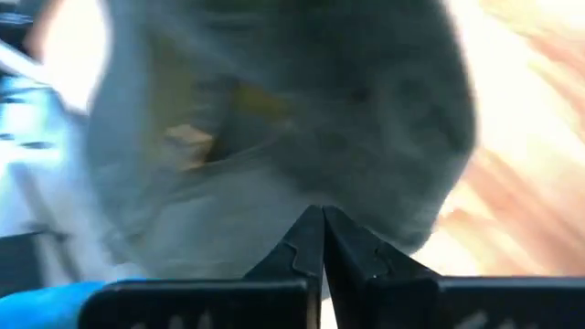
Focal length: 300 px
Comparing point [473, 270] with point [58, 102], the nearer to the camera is point [473, 270].
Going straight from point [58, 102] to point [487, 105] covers 62.1 centimetres.
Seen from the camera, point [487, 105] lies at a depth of 26.0 centimetres.
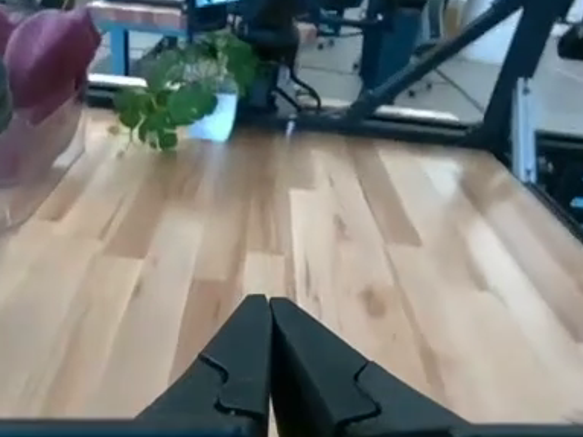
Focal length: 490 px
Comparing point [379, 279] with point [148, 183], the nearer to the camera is point [379, 279].
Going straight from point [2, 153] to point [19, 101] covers 5.7 centimetres.
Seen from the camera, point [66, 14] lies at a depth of 50.9 centimetres.
